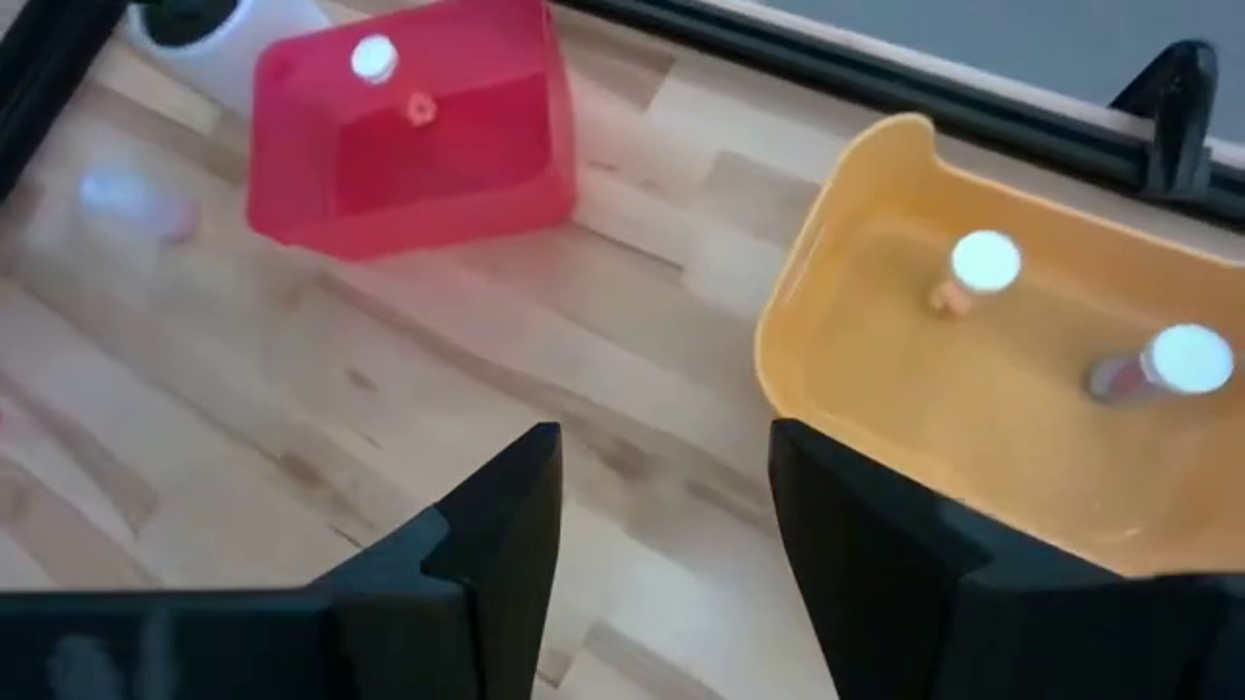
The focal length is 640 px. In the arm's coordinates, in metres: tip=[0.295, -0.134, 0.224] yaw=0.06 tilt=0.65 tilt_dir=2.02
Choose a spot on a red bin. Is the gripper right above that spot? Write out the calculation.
Red bin: pixel (413, 139)
Spot straight below the gripper: (764, 486)
Gap right in the picture ≈ -0.216 m
Gap up in the picture ≈ 0.225 m
Picture right, in the arm's axes = (cos(yaw), sin(yaw)) = (cos(0.06), sin(0.06)) = (0.998, 0.060)
Picture up, in the arm's axes = (-sin(yaw), cos(yaw)) = (-0.060, 0.998)
Move = gap right * picture right + gap up * picture up = -0.216 * (0.998, 0.060) + 0.225 * (-0.060, 0.998) = (-0.229, 0.212) m
New position = tip + move = (0.295, -0.134) + (-0.229, 0.212) = (0.066, 0.078) m
Length of the move = sqrt((-0.229)^2 + 0.212^2) = 0.312 m
Lined up (within 0.02 m)? 0.312 >= 0.02, so no
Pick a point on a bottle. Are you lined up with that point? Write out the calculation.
Bottle: pixel (983, 271)
Spot straight below the gripper: (764, 486)
Gap right in the picture ≈ 0.098 m
Gap up in the picture ≈ 0.086 m
Picture right, in the arm's axes = (cos(yaw), sin(yaw)) = (cos(0.06), sin(0.06)) = (0.998, 0.060)
Picture up, in the arm's axes = (-sin(yaw), cos(yaw)) = (-0.060, 0.998)
Move = gap right * picture right + gap up * picture up = 0.098 * (0.998, 0.060) + 0.086 * (-0.060, 0.998) = (0.093, 0.092) m
New position = tip + move = (0.295, -0.134) + (0.093, 0.092) = (0.388, -0.042) m
Length of the move = sqrt(0.093^2 + 0.092^2) = 0.131 m
Lined up (within 0.02 m)? 0.131 >= 0.02, so no
